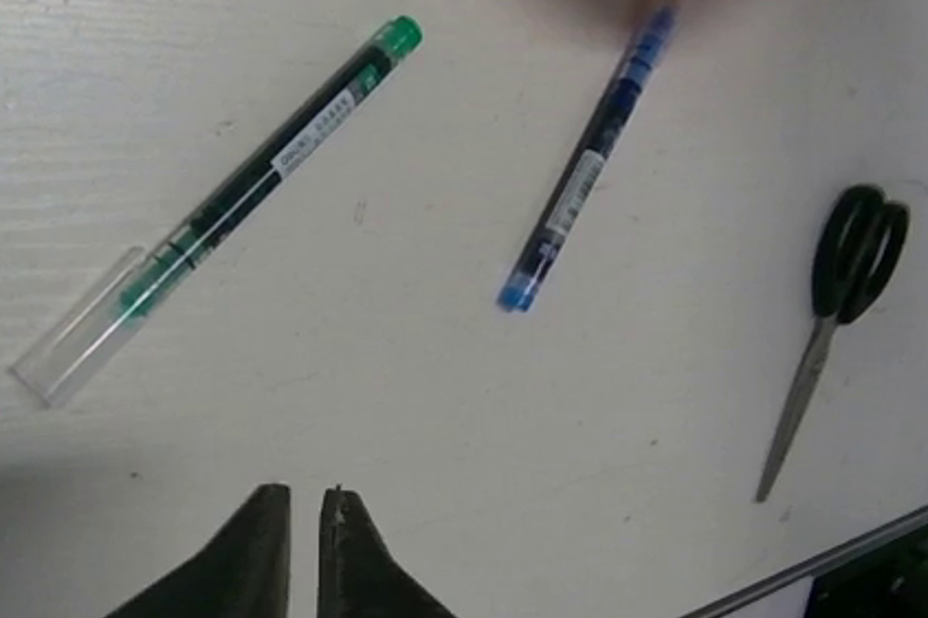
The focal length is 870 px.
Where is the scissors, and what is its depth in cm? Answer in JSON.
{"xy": [865, 232], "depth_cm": 39.6}
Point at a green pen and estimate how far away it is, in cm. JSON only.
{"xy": [113, 313], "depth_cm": 21.7}
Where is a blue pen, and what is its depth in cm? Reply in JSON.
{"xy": [537, 247], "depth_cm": 28.9}
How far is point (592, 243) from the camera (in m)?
0.310
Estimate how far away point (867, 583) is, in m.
0.522
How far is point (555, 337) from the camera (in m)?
0.313
